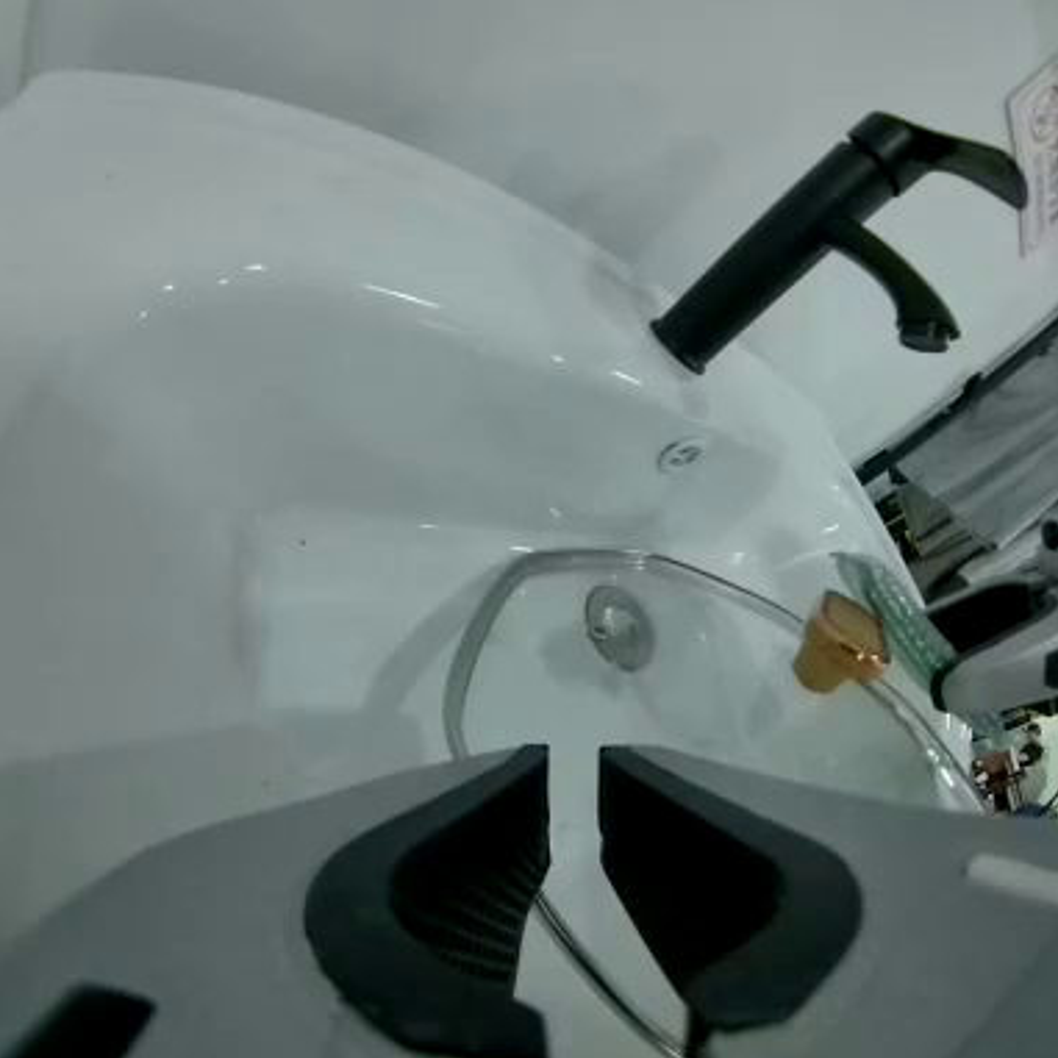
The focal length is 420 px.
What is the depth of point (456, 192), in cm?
15.9
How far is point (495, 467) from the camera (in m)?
0.197
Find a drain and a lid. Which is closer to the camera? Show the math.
Drain: pixel (620, 628), depth ≈ 27.0 cm
Lid: pixel (726, 676), depth ≈ 30.7 cm
Depths: 27.0 < 30.7
Closer to the camera: drain
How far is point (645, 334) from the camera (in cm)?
22.1
